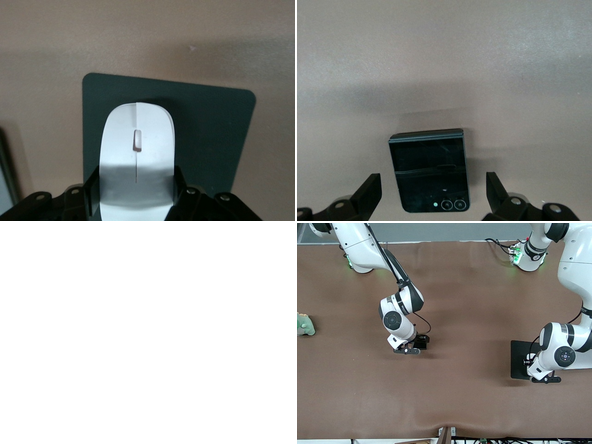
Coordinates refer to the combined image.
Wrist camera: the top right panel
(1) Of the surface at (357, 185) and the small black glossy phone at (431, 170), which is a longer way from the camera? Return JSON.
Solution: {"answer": "surface at (357, 185)"}
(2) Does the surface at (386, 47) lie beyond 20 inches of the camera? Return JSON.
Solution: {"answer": false}
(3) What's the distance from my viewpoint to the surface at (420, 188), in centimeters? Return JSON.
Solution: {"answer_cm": 16.4}
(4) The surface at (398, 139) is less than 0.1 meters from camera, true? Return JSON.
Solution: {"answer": false}
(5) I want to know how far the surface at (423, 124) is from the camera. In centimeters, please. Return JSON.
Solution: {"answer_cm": 17.5}
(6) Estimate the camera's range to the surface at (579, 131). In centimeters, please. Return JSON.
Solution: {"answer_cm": 16.3}
